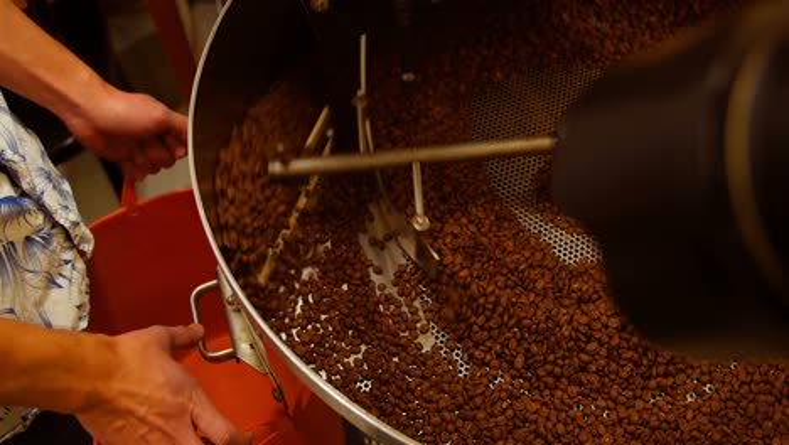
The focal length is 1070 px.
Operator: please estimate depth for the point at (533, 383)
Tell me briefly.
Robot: From where the picture was taken, the point at (533, 383) is about 103.7 cm away.
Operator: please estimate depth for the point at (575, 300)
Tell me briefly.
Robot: From where the picture was taken, the point at (575, 300) is about 106.3 cm away.
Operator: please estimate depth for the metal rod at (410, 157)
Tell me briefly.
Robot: From where the picture was taken, the metal rod at (410, 157) is about 96.8 cm away.
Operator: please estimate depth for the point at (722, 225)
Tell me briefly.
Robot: From where the picture was taken, the point at (722, 225) is about 60.4 cm away.
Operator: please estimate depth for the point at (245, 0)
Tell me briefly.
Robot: From where the picture was taken, the point at (245, 0) is about 96.5 cm away.
